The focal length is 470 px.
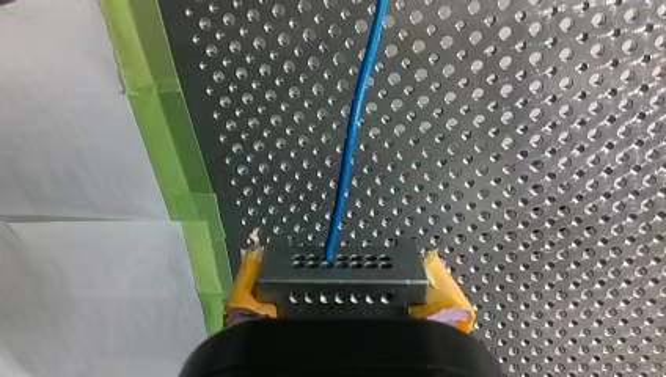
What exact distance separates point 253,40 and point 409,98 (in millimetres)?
128

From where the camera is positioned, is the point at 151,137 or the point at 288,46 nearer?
the point at 288,46

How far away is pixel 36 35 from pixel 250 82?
0.617 ft

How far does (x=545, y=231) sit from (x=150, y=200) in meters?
0.350

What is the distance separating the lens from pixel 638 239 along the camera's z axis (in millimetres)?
376

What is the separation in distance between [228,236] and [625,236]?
0.338m

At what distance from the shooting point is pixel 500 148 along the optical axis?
1.199 feet

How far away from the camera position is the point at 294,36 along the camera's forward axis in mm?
358

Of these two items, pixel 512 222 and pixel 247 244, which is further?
pixel 247 244

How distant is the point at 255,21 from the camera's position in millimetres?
358

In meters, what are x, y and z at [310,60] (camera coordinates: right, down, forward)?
(-0.019, -0.108, 0.363)

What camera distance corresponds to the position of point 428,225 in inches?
15.85

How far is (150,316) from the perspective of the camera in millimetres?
512

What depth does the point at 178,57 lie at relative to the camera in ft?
1.251

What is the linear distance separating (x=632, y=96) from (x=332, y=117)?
0.710ft

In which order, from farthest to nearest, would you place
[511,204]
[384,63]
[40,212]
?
[40,212] > [511,204] > [384,63]

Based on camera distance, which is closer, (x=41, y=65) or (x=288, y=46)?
(x=288, y=46)

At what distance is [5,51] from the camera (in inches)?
16.06

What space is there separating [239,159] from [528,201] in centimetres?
24.2

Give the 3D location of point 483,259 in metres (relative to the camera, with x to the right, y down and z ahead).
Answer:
(0.128, 0.051, 0.411)

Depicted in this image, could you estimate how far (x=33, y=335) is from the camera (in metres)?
0.573

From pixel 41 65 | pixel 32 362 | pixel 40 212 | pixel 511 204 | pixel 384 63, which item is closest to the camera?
pixel 384 63

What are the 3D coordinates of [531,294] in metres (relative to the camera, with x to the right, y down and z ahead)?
(0.171, 0.081, 0.412)
